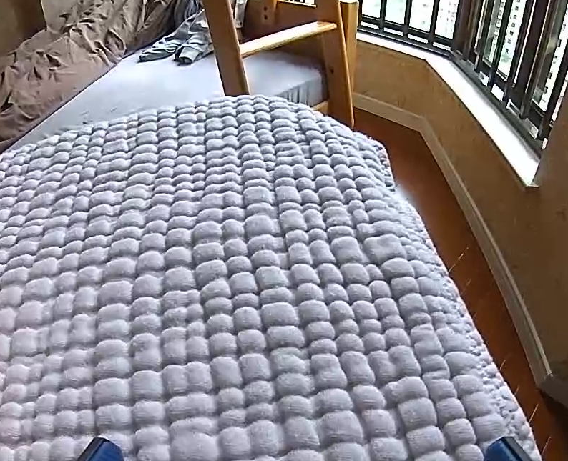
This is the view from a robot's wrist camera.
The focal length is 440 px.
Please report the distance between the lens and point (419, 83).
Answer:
In this image, the depth of point (419, 83) is roughly 173.5 centimeters.
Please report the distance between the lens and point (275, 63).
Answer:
In this image, the depth of point (275, 63) is roughly 134.1 centimeters.
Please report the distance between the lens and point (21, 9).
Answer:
In this image, the depth of point (21, 9) is roughly 182.7 centimeters.
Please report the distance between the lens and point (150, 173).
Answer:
In this image, the depth of point (150, 173) is roughly 19.3 centimeters.
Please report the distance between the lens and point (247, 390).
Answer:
In this image, the depth of point (247, 390) is roughly 11.3 centimeters.
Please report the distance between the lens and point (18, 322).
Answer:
In this image, the depth of point (18, 322) is roughly 13.5 centimeters.
